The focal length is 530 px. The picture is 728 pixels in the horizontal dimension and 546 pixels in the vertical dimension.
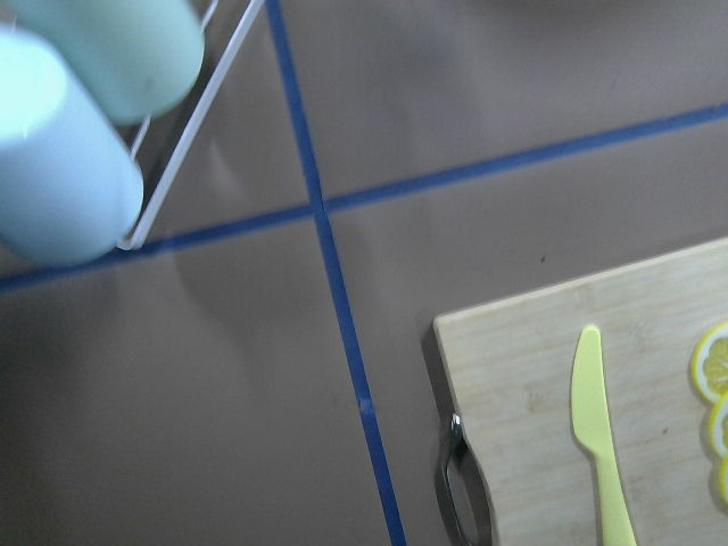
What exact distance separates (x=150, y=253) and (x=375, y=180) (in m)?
0.15

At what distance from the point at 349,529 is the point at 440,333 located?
0.14 m

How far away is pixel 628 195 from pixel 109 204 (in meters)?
0.31

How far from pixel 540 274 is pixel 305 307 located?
0.16 metres

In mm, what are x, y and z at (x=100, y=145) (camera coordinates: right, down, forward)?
(-115, -57, 231)

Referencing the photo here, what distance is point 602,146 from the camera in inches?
13.55

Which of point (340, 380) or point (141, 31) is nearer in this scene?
point (141, 31)

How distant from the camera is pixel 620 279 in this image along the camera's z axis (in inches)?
13.12

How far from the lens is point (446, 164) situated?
0.34m

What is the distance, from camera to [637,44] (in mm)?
342

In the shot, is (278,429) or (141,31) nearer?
(141,31)

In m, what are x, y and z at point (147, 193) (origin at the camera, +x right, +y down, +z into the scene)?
(-0.142, -0.054, 0.347)

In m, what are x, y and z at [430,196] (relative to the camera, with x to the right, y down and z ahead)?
(0.043, -0.052, 0.346)

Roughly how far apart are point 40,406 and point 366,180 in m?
0.26

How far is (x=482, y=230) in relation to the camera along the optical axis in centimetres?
34.6

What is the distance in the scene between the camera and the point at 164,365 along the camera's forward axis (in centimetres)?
34.8

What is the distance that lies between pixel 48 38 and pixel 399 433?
286 millimetres

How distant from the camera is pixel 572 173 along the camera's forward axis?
1.131 feet

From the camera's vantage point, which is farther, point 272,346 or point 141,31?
point 272,346

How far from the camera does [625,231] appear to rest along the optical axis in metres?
0.34

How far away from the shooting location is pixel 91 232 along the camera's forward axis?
24.5 centimetres
